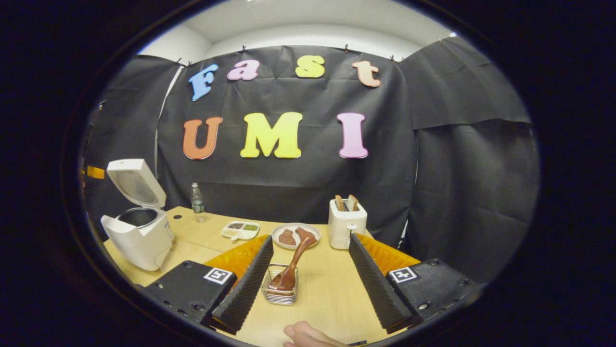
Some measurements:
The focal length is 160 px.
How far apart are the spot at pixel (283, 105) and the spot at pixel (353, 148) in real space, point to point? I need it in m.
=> around 0.520 m
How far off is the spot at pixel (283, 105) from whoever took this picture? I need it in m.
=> around 0.851 m
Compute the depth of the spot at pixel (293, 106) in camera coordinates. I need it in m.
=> around 0.853 m
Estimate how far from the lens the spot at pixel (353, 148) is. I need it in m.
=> around 0.846 m
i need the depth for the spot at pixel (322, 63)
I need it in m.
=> around 0.829 m
